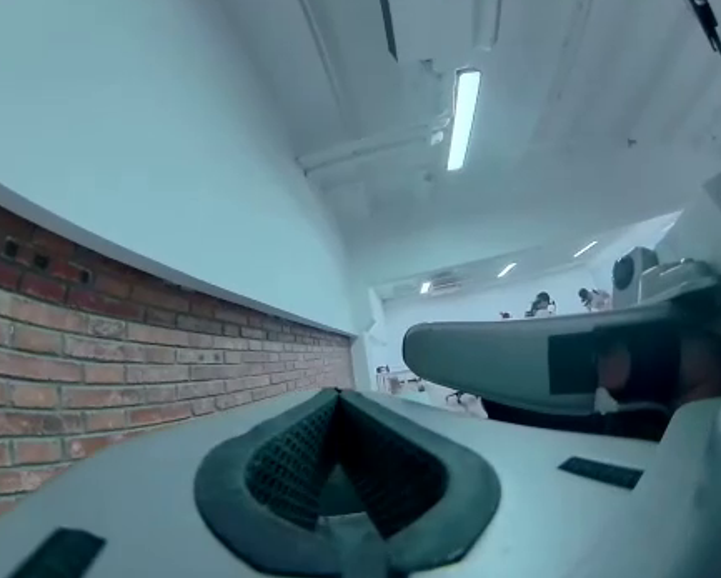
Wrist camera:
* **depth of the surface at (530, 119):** 7.8 ft
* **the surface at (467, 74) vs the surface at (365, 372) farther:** the surface at (365, 372)
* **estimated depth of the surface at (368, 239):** 11.6 ft
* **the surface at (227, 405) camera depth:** 2.9 ft
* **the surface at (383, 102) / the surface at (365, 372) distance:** 10.0 ft
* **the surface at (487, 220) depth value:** 11.0 ft
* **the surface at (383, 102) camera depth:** 6.4 ft
